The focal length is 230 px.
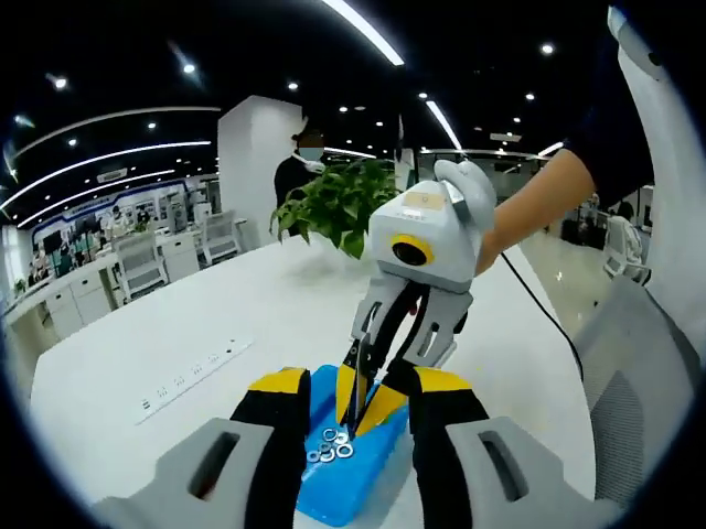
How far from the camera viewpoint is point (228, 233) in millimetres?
2547

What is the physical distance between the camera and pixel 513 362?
283 millimetres

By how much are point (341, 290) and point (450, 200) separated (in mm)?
478

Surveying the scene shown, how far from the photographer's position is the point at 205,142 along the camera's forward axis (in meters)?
3.65

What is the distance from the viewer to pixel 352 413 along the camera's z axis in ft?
0.46

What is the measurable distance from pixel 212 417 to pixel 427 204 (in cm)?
34.9

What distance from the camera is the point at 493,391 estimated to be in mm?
241

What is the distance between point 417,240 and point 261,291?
0.57 metres

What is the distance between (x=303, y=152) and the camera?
1489mm

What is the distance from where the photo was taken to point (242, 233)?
2790mm

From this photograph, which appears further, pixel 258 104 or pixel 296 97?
pixel 296 97

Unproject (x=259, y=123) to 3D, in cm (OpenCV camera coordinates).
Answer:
(-137.7, -198.9, 262.1)

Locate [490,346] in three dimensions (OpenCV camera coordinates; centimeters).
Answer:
(22.2, 13.6, 32.9)

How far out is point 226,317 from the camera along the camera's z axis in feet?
1.55

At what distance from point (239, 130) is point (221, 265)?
285.5 centimetres

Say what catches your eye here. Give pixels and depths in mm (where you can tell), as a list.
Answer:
- container (355, 470)
- washers (330, 446): 193 mm
- plant (337, 209): 593 mm

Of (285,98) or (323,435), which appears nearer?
(323,435)

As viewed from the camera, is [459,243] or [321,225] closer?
[459,243]
